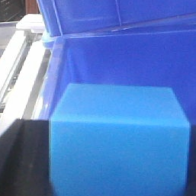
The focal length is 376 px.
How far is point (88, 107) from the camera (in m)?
0.104
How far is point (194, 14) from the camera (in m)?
0.602
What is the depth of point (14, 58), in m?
0.920
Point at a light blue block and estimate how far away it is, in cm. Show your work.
Pixel: (119, 166)
Opposite edges: (51, 163), (187, 168)
Size in pixels = √((187 - 51)² + (168 - 163)²) = 136 px
True size ≈ 3.6 cm
Distance from the camera = focal length × true size / size in pixels = 376 × 3.6 / 136 = 10.0 cm
